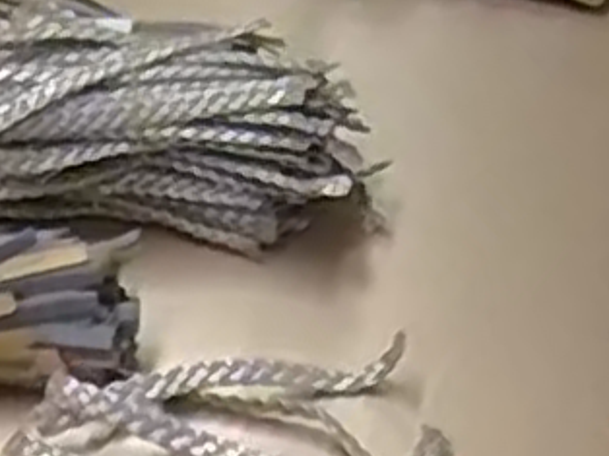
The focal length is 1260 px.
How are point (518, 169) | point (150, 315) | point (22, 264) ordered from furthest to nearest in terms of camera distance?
point (518, 169), point (150, 315), point (22, 264)

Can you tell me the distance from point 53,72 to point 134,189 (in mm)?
69

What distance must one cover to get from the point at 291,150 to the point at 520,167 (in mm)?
228

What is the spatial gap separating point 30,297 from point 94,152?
97 mm

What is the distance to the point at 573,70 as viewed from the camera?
0.798 metres

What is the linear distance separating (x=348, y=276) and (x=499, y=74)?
24.6cm

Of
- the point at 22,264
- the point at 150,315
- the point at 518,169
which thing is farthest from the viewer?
the point at 518,169

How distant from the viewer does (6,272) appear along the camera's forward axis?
53.3 cm

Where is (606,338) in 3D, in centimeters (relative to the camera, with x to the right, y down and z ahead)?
(13.8, 5.0, 57.0)

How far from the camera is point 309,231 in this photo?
635 millimetres

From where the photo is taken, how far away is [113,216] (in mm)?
638

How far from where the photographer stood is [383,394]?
55.4cm

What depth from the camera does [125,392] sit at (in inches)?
21.01

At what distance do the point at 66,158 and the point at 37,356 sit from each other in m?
0.108

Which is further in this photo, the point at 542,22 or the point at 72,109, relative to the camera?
the point at 542,22

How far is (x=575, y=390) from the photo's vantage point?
543mm

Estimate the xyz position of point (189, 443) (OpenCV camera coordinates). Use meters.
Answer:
(-0.048, 0.089, 0.527)

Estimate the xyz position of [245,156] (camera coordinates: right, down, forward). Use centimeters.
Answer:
(-2.8, -3.4, 60.4)

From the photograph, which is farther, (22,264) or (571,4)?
(571,4)

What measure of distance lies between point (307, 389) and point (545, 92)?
33.1 centimetres

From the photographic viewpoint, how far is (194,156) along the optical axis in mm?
608

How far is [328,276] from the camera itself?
619 mm

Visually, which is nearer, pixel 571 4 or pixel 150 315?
pixel 150 315
